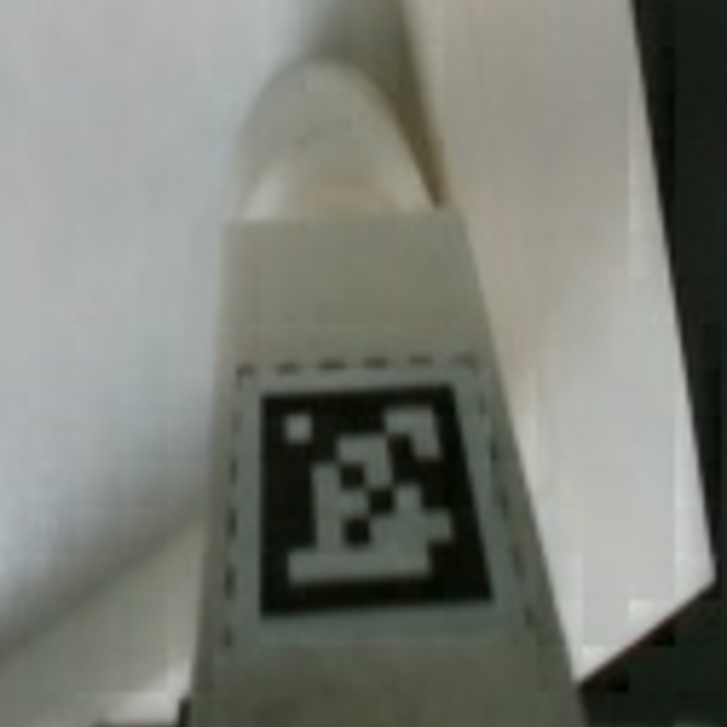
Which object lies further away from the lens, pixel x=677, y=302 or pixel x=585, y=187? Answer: pixel x=677, y=302
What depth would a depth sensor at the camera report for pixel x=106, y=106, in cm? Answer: approximately 14.5 cm
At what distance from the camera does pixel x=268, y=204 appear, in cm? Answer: approximately 12.9 cm
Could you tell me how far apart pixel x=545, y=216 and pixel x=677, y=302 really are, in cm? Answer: approximately 4.8 cm
